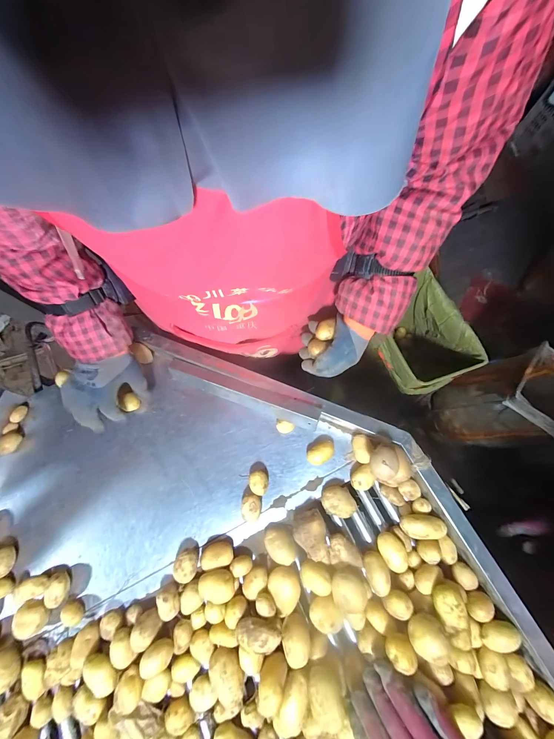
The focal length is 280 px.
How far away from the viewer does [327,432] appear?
53.7cm

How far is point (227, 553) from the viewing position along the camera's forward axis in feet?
1.48

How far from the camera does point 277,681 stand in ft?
1.26

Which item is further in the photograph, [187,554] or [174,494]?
[174,494]

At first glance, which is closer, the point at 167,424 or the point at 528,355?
the point at 167,424

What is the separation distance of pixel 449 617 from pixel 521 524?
37.6 cm

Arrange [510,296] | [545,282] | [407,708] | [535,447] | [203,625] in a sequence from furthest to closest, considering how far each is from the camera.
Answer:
[510,296]
[545,282]
[535,447]
[203,625]
[407,708]

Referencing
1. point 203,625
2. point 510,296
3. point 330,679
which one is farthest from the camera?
point 510,296

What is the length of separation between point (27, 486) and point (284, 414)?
0.50 m

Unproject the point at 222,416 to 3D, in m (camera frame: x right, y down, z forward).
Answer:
(-0.108, 0.091, 0.550)

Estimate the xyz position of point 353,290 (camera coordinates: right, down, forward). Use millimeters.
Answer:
(111, -115, 410)

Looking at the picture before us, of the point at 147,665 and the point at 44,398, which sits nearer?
the point at 147,665

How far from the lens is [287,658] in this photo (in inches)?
15.41

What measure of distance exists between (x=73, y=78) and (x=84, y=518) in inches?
23.85

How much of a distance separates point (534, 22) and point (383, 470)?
0.45m

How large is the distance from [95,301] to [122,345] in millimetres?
77

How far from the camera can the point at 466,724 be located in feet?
1.15

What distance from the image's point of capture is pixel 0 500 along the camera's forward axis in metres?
0.52

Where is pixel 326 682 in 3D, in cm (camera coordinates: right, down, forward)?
(6.7, 42.4, 38.1)

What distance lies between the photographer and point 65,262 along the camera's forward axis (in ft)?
1.24

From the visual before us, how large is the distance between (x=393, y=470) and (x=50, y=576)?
57.5 centimetres

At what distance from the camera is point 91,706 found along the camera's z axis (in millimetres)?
387

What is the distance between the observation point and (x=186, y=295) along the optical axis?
301 mm
